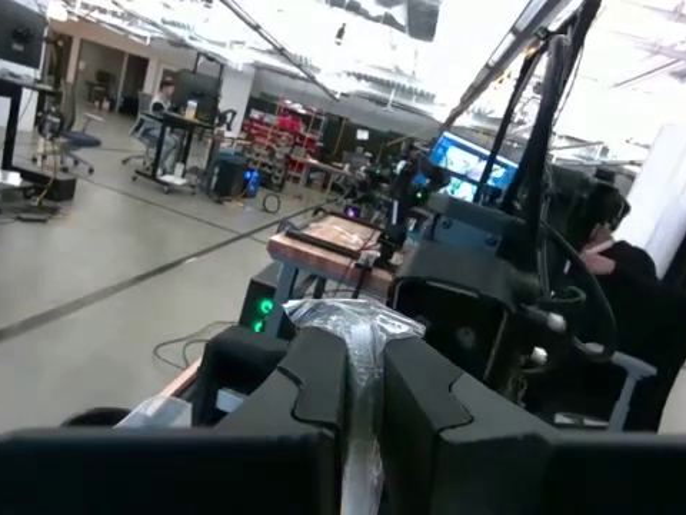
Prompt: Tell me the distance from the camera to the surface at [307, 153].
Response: 591 cm

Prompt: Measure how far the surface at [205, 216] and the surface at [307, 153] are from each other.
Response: 161 cm

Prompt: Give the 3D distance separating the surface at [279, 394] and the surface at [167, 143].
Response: 602 cm

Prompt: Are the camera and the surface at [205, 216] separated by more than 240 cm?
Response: Yes

